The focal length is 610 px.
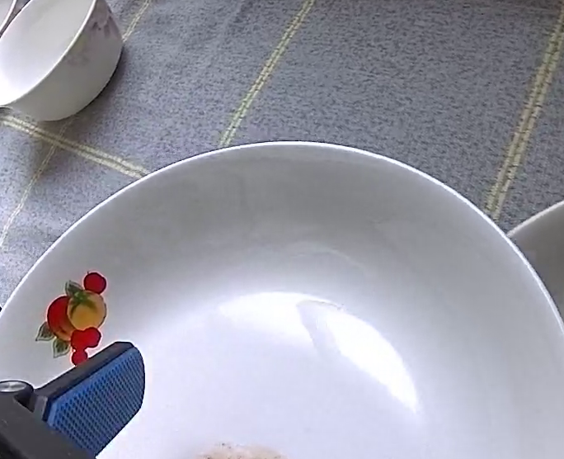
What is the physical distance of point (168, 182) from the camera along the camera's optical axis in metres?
0.165

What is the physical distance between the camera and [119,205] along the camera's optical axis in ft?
0.552

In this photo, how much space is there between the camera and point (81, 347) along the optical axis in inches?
6.79

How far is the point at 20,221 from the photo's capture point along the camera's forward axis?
38.9 cm

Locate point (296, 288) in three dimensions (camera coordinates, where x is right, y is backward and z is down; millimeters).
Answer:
(4, -160, 15)

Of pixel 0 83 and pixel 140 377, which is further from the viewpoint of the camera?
pixel 0 83

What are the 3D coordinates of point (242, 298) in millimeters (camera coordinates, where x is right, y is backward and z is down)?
(-11, -167, 19)

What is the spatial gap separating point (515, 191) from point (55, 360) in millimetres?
173

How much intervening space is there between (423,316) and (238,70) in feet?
0.767

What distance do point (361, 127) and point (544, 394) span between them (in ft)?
0.614

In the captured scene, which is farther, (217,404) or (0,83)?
(0,83)

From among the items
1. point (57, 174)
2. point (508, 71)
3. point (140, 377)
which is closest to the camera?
point (140, 377)

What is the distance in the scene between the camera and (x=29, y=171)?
41.3 cm

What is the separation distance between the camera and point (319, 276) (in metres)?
0.157

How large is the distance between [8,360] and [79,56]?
9.79 inches

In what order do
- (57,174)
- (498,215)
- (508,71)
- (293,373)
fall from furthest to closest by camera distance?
(57,174)
(508,71)
(498,215)
(293,373)

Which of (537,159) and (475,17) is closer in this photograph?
(537,159)

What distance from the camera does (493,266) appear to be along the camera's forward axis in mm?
123

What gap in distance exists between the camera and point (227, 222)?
165 mm

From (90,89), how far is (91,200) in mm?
81

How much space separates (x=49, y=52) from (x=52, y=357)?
31.8 cm

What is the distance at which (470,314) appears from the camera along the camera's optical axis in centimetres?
12.8

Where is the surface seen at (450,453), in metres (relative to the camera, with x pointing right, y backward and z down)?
(0.037, -0.127, 0.050)
